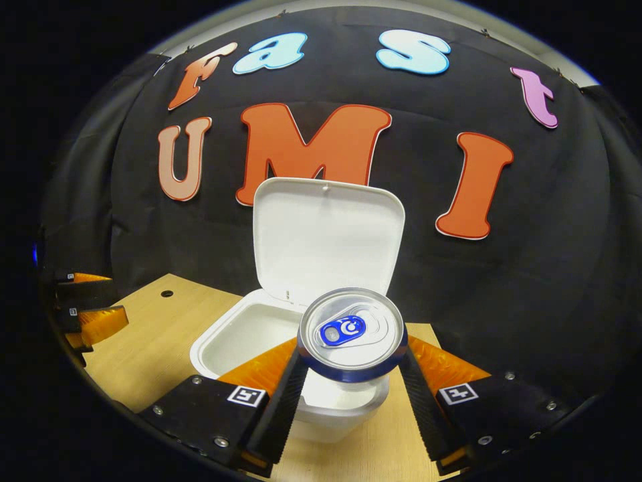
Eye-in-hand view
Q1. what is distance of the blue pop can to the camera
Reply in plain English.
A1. 0.107 m from the camera.

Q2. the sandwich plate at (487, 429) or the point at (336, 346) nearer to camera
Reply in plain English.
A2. I don't see any sandwich plate in this image.

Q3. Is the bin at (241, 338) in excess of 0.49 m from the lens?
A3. no

